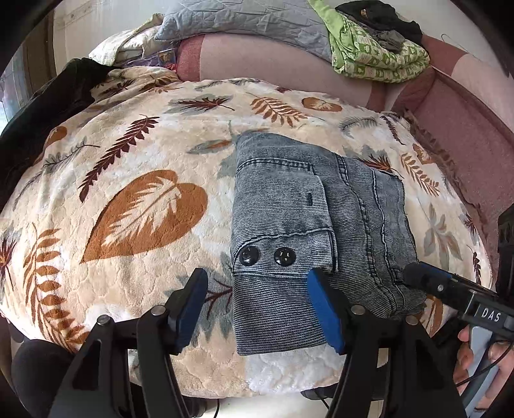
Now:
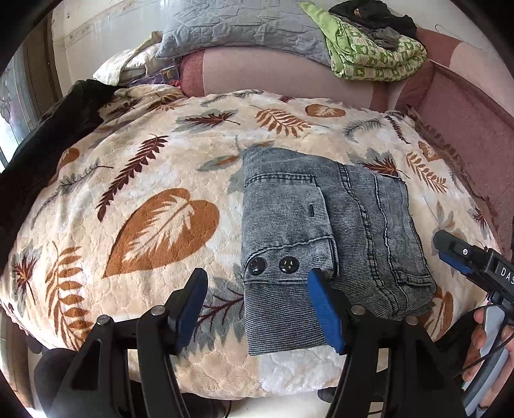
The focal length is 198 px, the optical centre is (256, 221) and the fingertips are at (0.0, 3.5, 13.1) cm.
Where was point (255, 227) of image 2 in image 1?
[248, 213]
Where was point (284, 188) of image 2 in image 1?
[280, 174]
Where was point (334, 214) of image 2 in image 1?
[333, 206]
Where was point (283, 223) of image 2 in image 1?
[279, 210]
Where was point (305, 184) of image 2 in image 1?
[303, 172]
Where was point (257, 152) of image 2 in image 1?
[252, 137]
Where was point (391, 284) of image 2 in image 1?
[388, 282]
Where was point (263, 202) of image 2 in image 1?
[257, 186]
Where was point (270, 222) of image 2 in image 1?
[264, 209]
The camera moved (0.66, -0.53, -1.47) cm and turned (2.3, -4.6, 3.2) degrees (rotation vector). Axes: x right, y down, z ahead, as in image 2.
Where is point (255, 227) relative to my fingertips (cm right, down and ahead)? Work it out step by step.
Same point in image 1: (248, 213)
Lens distortion: small
Without the rotation = (248, 213) rotated by (-2.3, 4.6, -3.2) degrees = (264, 221)
Shift in x = 264 − 255 = 9 px, too small to triangulate
Depth by eye ≈ 16.9 cm
Right of the camera = (x − centre x) × depth ÷ focal length = (255 − 256) × 16.9 ÷ 198 = -0.1 cm
Down from the camera = (y − centre y) × depth ÷ focal length = (227 − 221) × 16.9 ÷ 198 = 0.5 cm
From the fingertips = (right, down, depth) − fingertips = (-0.1, 0.5, 16.9) − (0.0, 3.5, 13.1) = (-0.1, -3.0, 3.8) cm
Would the fingertips close on that exact spot? no
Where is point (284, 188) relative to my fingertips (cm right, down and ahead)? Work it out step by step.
Same point in image 1: (280, 174)
Lens distortion: small
Without the rotation = (280, 174) rotated by (-2.3, 4.6, -3.2) degrees = (294, 180)
Shift in x = 294 − 284 = 10 px
Pixels from centre = 294 − 256 = 38 px
Depth = (focal length × move right − pixels from centre × move ahead) ÷ shift = (198 × 0.66 − 38 × (-1.47)) ÷ 10 = (130.68 − (-55.86)) ÷ 10 = 186.54 ÷ 10 = 18.7 cm
Right of the camera = (x − centre x) × depth ÷ focal length = (284 − 256) × 18.7 ÷ 198 = 2.6 cm
Down from the camera = (y − centre y) × depth ÷ focal length = (188 − 221) × 18.7 ÷ 198 = -3.1 cm
From the fingertips = (right, down, depth) − fingertips = (2.6, -3.1, 18.7) − (0.0, 3.5, 13.1) = (2.6, -6.6, 5.6) cm
Would the fingertips close on that exact spot? no
